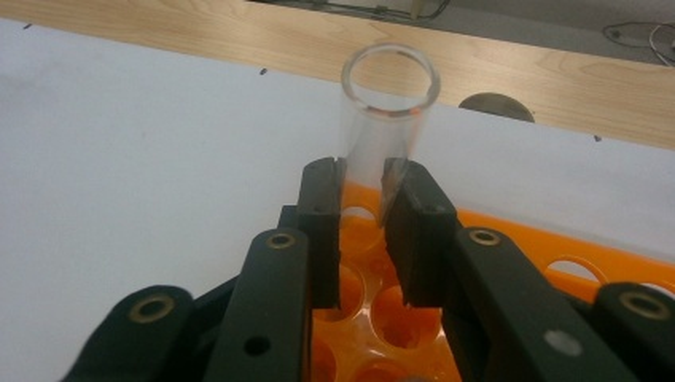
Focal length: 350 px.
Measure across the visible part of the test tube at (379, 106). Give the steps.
True size ≈ 3.7 cm
Edges: (342, 196), (405, 47)
Apparent size = sqrt((405 - 342)^2 + (196 - 47)^2) = 162 px
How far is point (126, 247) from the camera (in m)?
0.166
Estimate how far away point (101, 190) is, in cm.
18.4
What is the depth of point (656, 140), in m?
0.211
